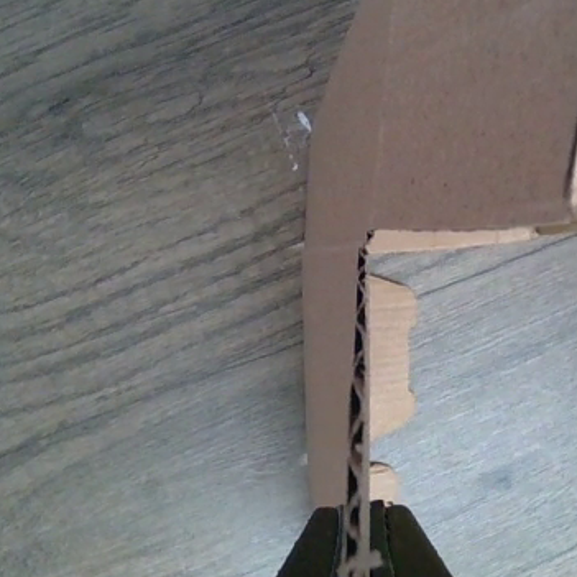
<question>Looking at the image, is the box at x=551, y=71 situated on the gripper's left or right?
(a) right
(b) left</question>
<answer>a</answer>
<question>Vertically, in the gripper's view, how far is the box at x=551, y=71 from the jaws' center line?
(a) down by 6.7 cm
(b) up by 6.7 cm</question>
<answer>b</answer>
